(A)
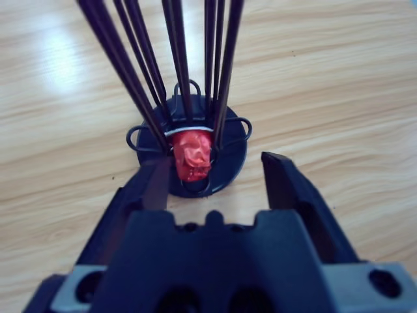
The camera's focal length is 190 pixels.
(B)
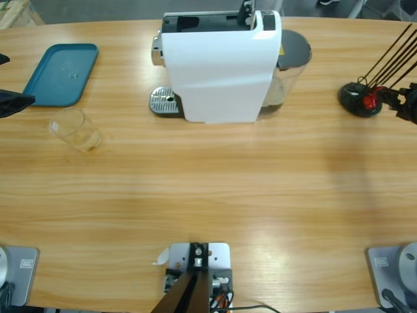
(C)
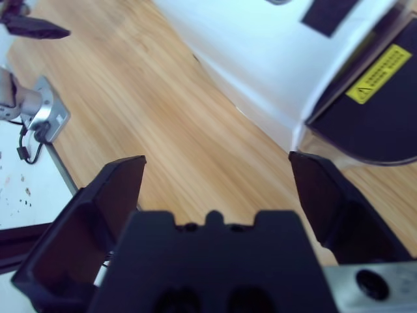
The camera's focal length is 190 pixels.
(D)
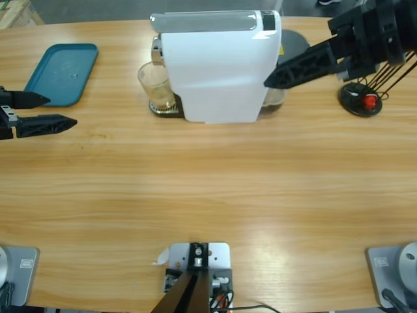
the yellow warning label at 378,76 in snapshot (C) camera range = 13 centimetres
